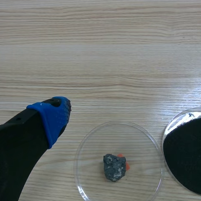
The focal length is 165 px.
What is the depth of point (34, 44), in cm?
25.5
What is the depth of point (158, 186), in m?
0.17
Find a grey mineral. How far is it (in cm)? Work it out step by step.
Pixel: (114, 167)
Edges: (114, 155), (114, 181)
Size in pixels = 181 - 155 = 26 px
Physical size: about 2.6 cm
Distance = focal length * physical size / size in pixels = 165 * 2.6 / 26 = 16.5 cm
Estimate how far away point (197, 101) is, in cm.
20.3
